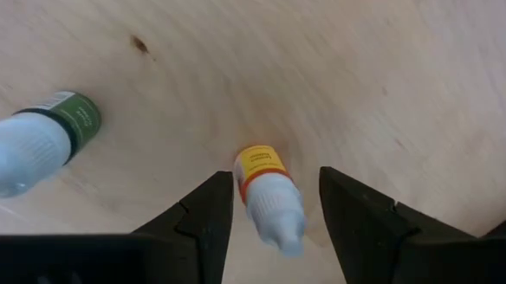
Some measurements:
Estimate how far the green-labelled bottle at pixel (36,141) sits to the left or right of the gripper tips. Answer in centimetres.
Left: 6.2 centimetres.
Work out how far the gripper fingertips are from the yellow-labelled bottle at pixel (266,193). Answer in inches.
About 1.1 inches.
